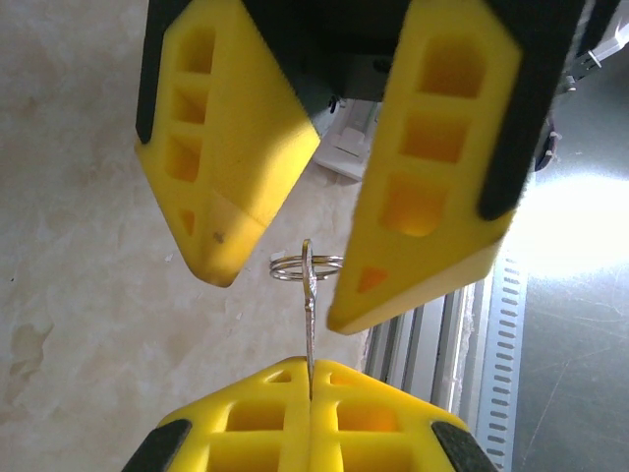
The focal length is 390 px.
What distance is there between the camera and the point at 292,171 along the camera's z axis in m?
0.118

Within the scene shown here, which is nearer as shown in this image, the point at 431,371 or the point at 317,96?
the point at 317,96

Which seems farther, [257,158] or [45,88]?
[45,88]

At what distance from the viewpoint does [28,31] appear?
36.9cm

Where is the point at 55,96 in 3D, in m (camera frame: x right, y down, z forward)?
(-0.237, -0.134, 0.359)

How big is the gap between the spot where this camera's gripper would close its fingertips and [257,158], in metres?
0.057

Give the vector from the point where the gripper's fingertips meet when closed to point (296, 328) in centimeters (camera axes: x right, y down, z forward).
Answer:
(-1.1, 4.6, 25.4)

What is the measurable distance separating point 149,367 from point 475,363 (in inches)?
11.71

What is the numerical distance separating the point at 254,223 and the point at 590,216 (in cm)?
47.2

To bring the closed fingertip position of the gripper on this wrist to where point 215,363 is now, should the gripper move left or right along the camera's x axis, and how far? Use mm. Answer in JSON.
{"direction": "left", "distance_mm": 80}

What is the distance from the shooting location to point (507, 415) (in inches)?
14.33

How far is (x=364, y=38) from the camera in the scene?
0.109m

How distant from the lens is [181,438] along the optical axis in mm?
59

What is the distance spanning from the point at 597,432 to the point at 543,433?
5.7 cm

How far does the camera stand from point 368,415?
7.2 cm

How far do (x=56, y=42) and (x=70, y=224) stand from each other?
0.609ft

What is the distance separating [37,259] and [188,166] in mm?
304

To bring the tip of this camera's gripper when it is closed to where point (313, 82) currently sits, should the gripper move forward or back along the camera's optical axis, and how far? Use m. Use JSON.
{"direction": "forward", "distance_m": 0.024}

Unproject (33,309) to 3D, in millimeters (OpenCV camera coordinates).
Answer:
(-225, 57, 314)

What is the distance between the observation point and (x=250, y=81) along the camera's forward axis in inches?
3.51

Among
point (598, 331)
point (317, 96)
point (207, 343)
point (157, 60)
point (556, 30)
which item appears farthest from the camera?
point (598, 331)

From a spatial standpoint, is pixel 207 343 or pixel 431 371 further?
pixel 431 371

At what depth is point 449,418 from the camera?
66 mm

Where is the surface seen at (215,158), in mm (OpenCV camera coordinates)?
(-20, -17, 84)

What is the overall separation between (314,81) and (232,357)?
0.270m

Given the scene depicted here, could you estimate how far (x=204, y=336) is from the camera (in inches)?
13.11

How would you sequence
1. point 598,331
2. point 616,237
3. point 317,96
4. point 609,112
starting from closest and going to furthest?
point 317,96, point 598,331, point 616,237, point 609,112
